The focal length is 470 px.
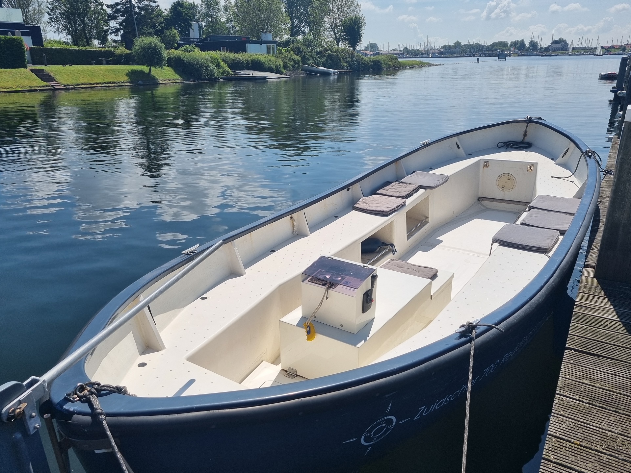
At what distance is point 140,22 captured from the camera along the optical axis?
70374 millimetres

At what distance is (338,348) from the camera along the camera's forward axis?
14.0 ft

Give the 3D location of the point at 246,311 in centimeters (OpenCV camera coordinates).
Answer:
(-72, 78, 482)

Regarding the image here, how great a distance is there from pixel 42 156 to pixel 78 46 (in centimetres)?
5183

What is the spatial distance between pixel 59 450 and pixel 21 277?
21.5 ft

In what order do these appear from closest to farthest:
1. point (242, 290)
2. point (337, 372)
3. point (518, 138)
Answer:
1. point (337, 372)
2. point (242, 290)
3. point (518, 138)

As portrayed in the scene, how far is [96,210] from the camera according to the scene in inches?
481

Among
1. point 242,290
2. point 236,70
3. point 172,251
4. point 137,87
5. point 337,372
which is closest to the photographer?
point 337,372

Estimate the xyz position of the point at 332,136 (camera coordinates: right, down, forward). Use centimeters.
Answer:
(83, -487, 2276)

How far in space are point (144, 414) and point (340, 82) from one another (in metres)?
62.2

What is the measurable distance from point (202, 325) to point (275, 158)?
1426 cm

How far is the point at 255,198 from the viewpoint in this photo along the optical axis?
13.4m

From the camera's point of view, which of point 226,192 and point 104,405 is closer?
point 104,405

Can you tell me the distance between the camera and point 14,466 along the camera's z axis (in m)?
2.72

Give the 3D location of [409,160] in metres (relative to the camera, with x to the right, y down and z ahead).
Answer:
(1.98, -1.59, 9.79)

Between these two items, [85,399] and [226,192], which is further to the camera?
[226,192]

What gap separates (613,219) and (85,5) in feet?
233

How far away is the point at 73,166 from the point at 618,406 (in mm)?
17434

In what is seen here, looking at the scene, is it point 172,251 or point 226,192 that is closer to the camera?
point 172,251

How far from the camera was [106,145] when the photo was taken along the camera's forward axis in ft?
67.0

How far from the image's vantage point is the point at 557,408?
12.1 feet

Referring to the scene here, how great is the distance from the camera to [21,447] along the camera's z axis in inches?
107

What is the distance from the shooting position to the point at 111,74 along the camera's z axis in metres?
50.1
